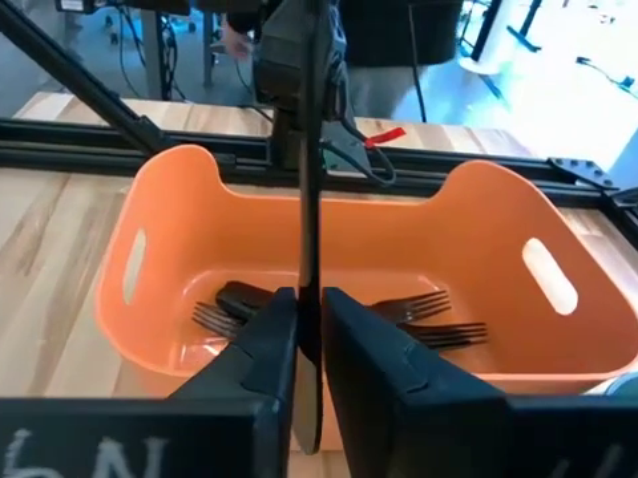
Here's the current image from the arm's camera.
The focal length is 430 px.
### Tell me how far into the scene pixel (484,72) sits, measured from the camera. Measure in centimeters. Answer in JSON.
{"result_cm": 336.4}

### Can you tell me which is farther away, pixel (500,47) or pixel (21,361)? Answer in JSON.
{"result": "pixel (500,47)"}

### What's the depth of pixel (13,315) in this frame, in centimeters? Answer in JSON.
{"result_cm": 30.8}

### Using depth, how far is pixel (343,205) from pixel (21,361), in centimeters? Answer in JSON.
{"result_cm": 26.2}

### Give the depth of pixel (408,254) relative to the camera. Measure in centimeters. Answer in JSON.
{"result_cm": 38.2}

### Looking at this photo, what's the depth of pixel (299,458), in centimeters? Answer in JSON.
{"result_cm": 26.9}

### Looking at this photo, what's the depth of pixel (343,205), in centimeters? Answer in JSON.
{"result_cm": 34.9}

